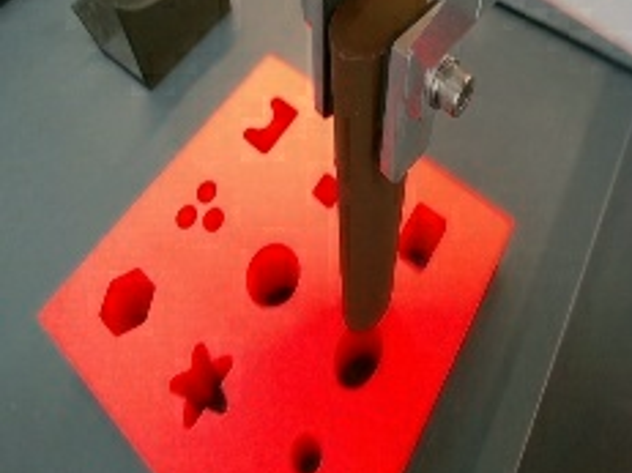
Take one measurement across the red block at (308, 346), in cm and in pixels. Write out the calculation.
Real size ≈ 22.9 cm
Edge pixels: (120, 220), (422, 423)
Size in pixels = √((422 − 120)² + (423 − 220)²) = 364 px
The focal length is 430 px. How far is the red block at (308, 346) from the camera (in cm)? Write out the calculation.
Distance from the camera = focal length × real size ÷ size in pixels = 430 × 22.9 ÷ 364 = 27.1 cm
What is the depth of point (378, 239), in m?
0.177
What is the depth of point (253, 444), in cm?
23.8
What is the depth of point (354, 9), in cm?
12.5
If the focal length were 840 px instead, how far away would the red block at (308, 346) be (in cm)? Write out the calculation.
Distance from the camera = focal length × real size ÷ size in pixels = 840 × 22.9 ÷ 364 = 52.8 cm
